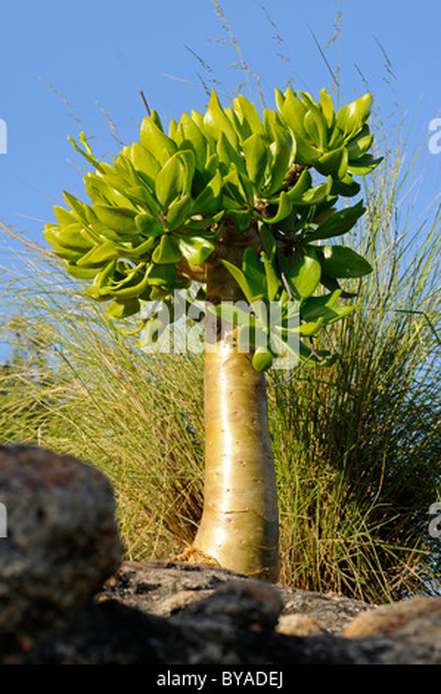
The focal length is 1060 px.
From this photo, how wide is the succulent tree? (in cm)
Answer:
44 cm
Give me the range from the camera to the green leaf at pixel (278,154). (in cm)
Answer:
154 cm
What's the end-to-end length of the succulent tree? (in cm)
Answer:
70 cm
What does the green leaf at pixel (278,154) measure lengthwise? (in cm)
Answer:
11 cm
